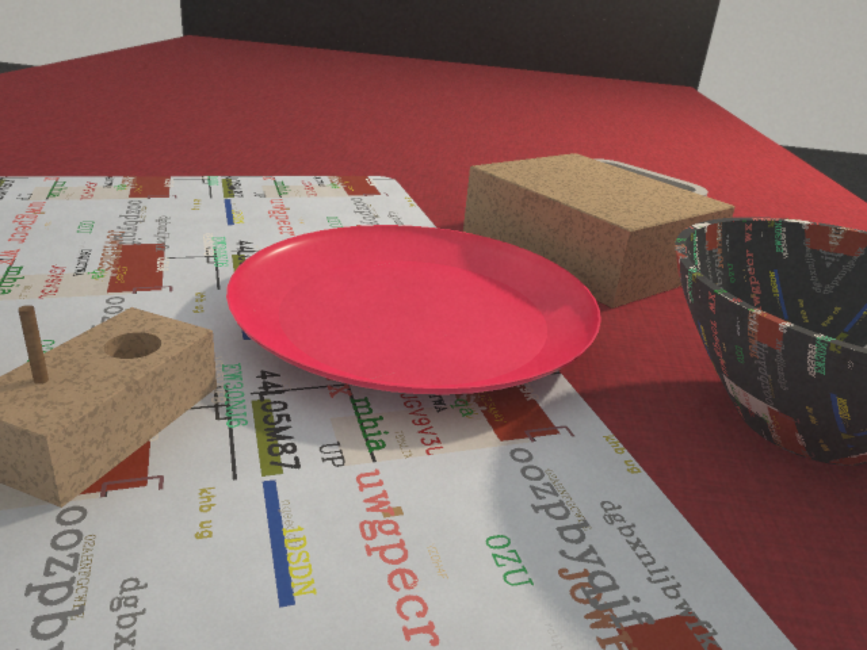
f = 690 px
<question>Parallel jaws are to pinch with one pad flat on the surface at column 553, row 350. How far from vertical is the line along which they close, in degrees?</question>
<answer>21 degrees</answer>
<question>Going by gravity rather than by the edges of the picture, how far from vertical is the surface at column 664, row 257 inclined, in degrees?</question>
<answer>0 degrees</answer>
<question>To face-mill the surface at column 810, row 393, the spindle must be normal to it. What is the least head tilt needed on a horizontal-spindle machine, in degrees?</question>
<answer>31 degrees</answer>
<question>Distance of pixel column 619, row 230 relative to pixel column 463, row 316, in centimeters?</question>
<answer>9.9 centimetres</answer>
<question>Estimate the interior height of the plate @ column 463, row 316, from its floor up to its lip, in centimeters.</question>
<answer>1.4 centimetres</answer>
